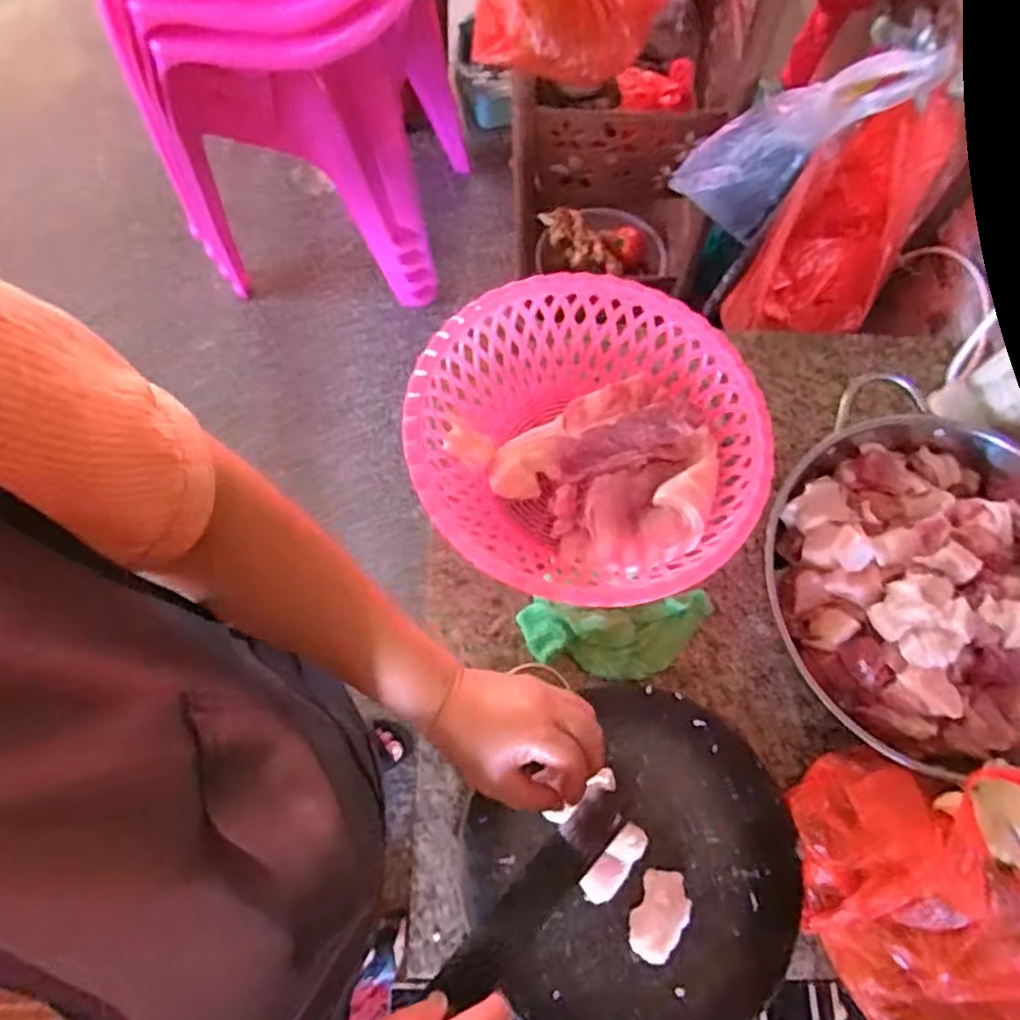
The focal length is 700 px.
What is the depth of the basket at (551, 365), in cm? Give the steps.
Edges: (401, 440), (774, 440)
Physical span ≈ 33.7 cm
Span in the image = 774 - 401 = 373 px
Distance from the camera = focal length × physical span / span in the image = 700 × 33.7 / 373 = 63.2 cm
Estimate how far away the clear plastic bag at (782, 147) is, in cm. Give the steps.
Edges: (723, 230), (952, 47)
Physical span ≈ 31.9 cm
Span in the image = √((952 - 723)² + (230 - 47)²) = 293 px
Distance from the camera = focal length × physical span / span in the image = 700 × 31.9 / 293 = 76.2 cm
